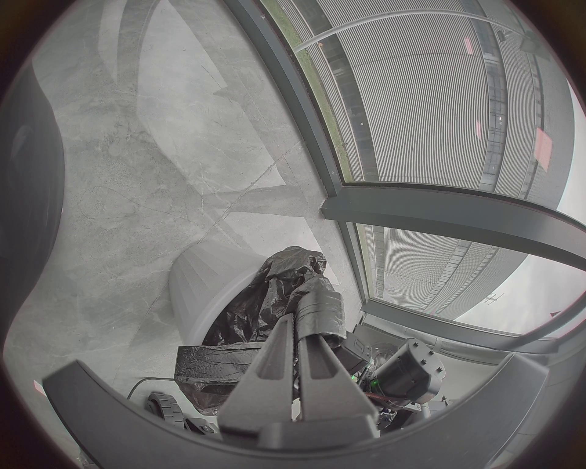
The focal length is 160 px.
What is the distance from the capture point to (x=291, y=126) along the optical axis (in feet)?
1.464

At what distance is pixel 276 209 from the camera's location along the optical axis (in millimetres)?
465

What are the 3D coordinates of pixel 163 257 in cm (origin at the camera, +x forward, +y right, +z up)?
(25.5, -25.6, -4.2)

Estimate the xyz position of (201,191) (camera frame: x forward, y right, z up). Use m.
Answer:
(0.294, -0.191, 0.094)

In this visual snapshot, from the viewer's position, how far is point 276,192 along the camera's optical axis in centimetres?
45.2

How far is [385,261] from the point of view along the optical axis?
37.79 inches

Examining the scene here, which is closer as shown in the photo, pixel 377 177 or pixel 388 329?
pixel 377 177

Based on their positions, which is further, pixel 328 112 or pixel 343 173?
pixel 343 173

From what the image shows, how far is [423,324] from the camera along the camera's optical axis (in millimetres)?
1189

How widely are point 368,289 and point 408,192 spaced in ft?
3.937

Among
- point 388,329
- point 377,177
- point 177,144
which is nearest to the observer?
point 177,144

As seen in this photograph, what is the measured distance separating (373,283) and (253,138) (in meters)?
1.403

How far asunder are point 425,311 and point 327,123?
179.2 cm

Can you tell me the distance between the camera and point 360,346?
133mm

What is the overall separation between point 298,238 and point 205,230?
326mm

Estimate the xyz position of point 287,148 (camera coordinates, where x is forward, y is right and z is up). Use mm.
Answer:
(451, -19, 272)

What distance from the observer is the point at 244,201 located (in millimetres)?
379

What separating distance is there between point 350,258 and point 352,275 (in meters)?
0.203

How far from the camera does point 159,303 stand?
25.3cm

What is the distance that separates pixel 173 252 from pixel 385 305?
1.876m

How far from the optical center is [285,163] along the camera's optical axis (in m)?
0.456

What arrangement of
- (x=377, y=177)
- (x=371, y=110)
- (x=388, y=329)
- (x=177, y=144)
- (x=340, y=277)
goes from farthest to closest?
(x=388, y=329), (x=340, y=277), (x=377, y=177), (x=371, y=110), (x=177, y=144)
